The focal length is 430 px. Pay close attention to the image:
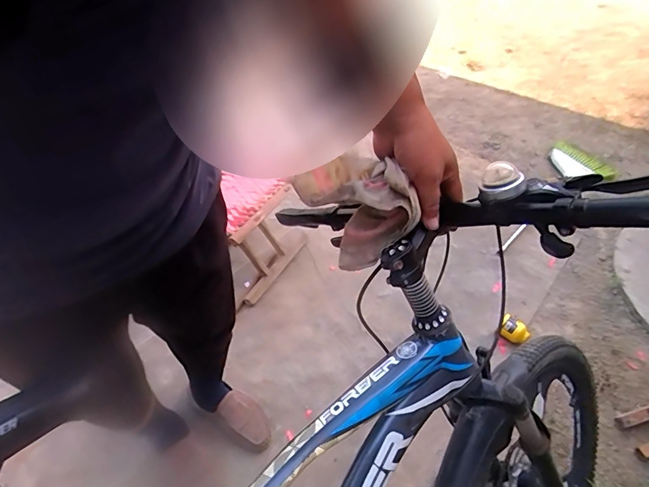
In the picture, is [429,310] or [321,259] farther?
[321,259]

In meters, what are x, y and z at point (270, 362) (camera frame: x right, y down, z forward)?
(-0.146, 0.322, 1.157)

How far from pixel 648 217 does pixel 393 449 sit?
0.377 metres

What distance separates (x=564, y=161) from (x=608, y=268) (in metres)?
0.592

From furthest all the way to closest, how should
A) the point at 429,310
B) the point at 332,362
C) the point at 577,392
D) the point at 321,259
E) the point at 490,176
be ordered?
the point at 321,259
the point at 332,362
the point at 577,392
the point at 429,310
the point at 490,176

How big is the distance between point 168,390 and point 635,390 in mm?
1209

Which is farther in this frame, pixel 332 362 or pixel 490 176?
pixel 332 362

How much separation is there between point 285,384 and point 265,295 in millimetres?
286

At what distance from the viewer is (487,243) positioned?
1421mm

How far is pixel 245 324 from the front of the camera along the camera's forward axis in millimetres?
1233

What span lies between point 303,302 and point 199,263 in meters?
0.687

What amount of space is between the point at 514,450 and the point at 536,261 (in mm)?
697

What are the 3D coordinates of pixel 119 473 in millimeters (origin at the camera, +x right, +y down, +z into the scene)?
(-467, 525, 988)

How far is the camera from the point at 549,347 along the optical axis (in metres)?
0.725

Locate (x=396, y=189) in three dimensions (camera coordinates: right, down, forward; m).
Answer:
(0.077, -0.057, 0.450)

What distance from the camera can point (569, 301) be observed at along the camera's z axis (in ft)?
4.192

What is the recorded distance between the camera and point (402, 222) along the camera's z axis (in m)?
0.454

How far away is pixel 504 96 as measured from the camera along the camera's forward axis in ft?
6.772

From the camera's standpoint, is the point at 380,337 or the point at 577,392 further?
the point at 380,337

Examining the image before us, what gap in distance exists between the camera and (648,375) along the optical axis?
44.19 inches

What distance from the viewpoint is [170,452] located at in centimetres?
101.1

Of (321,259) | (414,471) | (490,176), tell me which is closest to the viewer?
(490,176)

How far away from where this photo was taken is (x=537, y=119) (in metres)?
1.926
